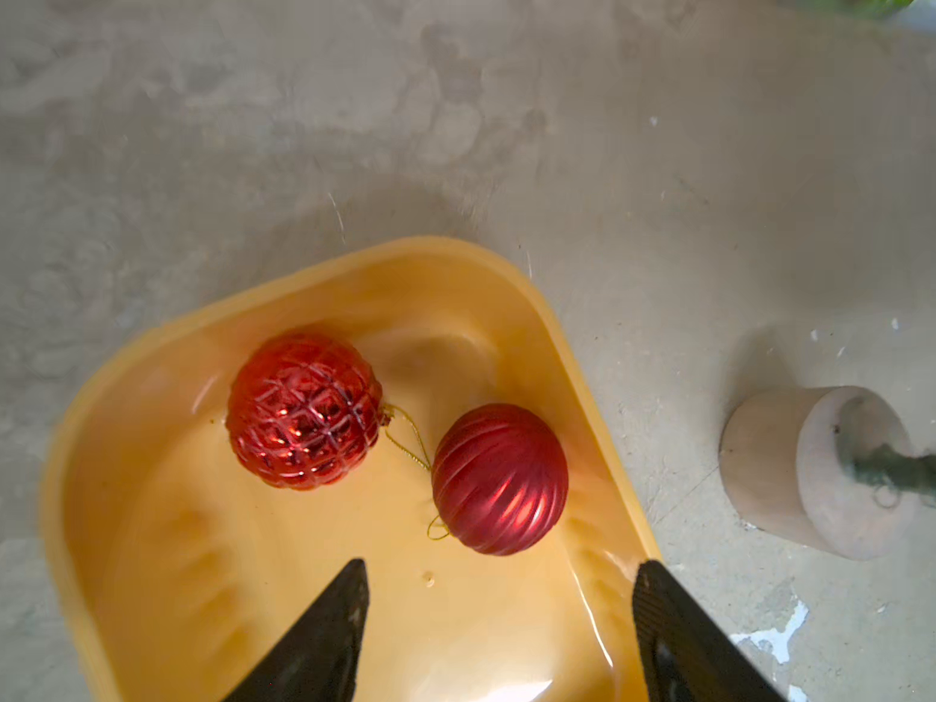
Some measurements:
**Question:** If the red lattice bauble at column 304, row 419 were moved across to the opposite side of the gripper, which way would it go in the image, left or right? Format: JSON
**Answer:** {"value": "right"}

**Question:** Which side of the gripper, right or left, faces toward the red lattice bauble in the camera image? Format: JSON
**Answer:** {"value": "left"}

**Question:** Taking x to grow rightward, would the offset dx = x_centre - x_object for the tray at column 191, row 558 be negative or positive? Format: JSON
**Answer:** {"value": "positive"}

